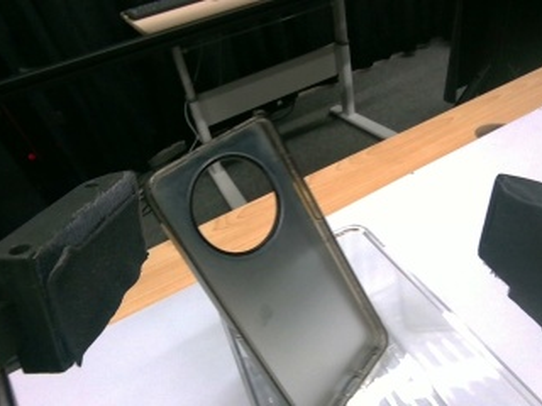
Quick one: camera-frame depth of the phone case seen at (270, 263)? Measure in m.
The phone case seen at (270, 263) sits about 0.199 m away.
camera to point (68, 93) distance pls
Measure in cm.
Approximately 163.4 cm.
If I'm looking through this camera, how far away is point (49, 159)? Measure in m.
It's 1.250 m away.
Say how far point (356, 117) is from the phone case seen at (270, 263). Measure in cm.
Close to 174.2 cm.
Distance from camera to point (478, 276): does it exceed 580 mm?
nope
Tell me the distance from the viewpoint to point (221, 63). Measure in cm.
Roughly 176.7 cm.
